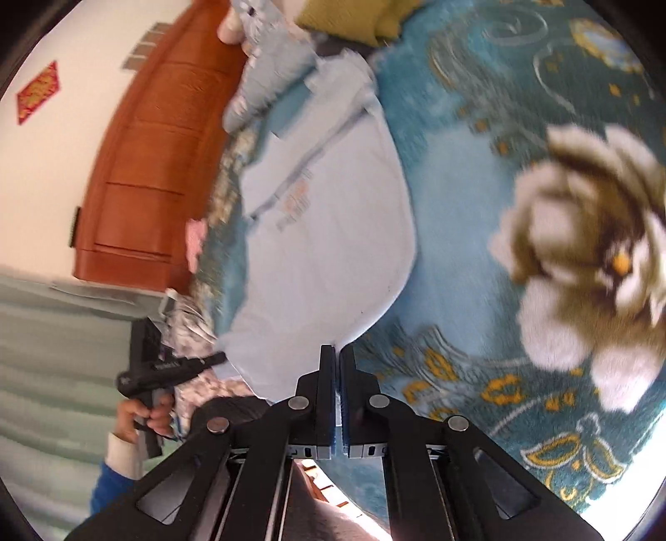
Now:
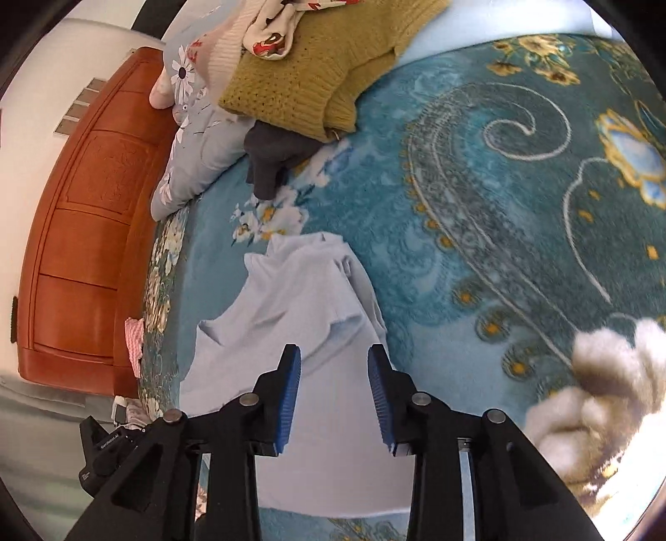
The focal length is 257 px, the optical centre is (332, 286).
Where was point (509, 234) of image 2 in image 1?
[493, 78]
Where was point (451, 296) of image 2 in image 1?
[453, 113]
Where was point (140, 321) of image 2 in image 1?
[201, 221]
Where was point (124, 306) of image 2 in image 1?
[188, 209]
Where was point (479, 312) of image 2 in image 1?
[472, 119]
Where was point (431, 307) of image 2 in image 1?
[439, 121]
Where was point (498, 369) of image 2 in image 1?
[487, 150]
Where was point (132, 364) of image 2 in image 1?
[188, 261]
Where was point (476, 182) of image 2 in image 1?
[473, 56]
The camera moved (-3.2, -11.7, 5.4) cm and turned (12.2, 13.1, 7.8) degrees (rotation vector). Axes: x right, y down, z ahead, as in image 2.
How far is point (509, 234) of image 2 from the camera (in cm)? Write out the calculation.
Match in image 1: (493, 78)
Lens distortion: too large to triangulate
Depth ~ 12.2 cm
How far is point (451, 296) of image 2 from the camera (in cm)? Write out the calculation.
Match in image 1: (453, 113)
Lens distortion: too large to triangulate
Depth ~ 14.3 cm
